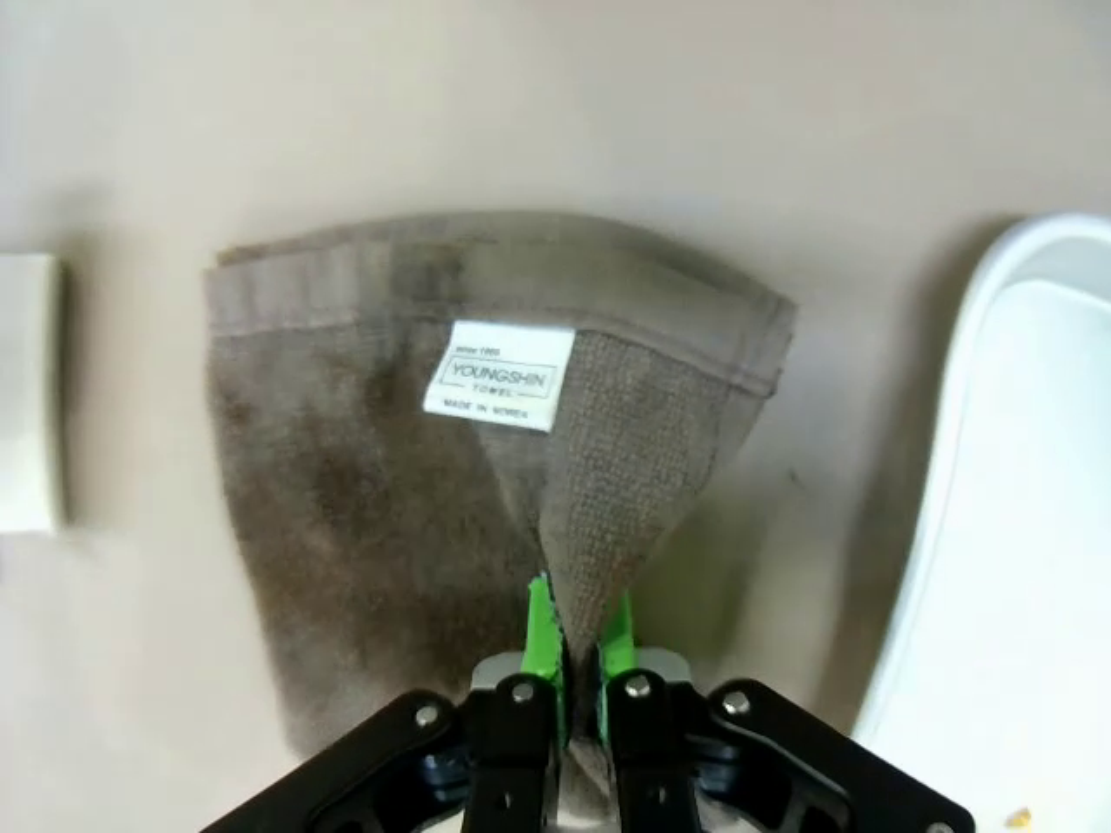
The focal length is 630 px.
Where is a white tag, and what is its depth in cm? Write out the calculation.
Location: (500, 373)
Endpoints: (489, 423), (507, 325)
Size in the image = √((507 − 489)² + (423 − 325)²) = 100 px
Real size ≈ 2.3 cm
Distance from the camera = focal length × real size / size in the image = 630 × 2.3 / 100 = 14.5 cm
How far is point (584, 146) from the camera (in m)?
0.156
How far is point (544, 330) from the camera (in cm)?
14.1
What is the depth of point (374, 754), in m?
0.087
